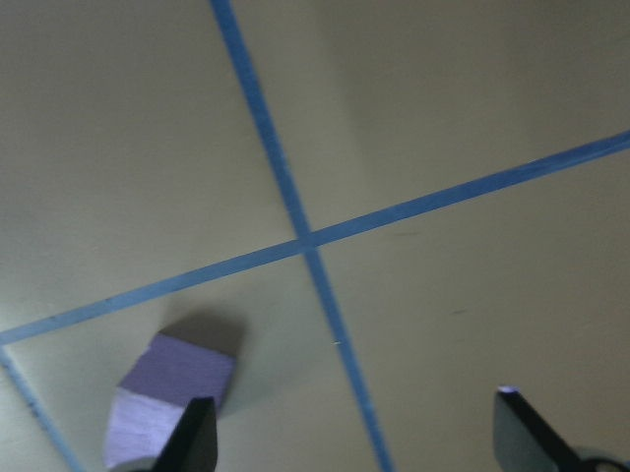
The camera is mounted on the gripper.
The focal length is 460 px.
* **pixel (558, 294) camera depth (inches):** 11.1
* **distance from camera to pixel (103, 295) (inches):** 11.9
* **measured depth of pixel (31, 344) (inches):** 12.6
* **viewer distance to pixel (455, 292) (inches):** 11.2
* **depth reading for pixel (477, 245) (inches):** 10.8
* **pixel (403, 432) z distance from camera (inches):** 12.9
